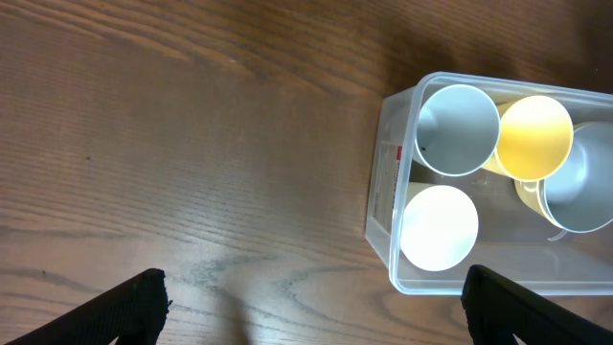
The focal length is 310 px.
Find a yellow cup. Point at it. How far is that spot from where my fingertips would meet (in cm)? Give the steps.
Where the fingertips would meet: at (306, 283), depth: about 9.5 cm
Yellow cup: at (533, 149), depth: about 29.6 cm
Forward = object depth - fingertip depth = 29.6 - 9.5 = 20.1 cm
Right of the fingertips: about 21.6 cm
Down from the fingertips: about -5.6 cm
Straight-line distance = sqrt(forward^2 + right^2 + down^2) = sqrt(20.1^2 + 21.6^2 + (-5.6)^2) = 30.0 cm
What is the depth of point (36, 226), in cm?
29.6
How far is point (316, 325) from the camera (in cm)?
36.3
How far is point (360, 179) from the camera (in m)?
0.35
